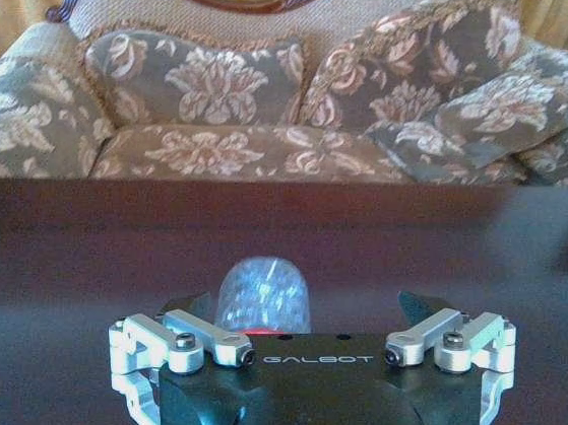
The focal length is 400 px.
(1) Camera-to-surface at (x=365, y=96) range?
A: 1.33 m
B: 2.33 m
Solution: A
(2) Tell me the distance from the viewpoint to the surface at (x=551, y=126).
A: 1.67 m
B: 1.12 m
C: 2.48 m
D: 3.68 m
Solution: B
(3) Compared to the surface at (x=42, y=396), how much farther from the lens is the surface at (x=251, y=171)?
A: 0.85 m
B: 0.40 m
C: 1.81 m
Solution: A
